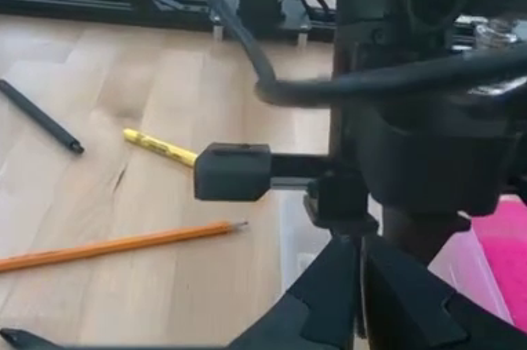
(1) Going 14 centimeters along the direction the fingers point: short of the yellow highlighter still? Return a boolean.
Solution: true
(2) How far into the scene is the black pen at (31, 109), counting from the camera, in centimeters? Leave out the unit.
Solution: 39
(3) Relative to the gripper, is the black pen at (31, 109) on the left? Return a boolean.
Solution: true
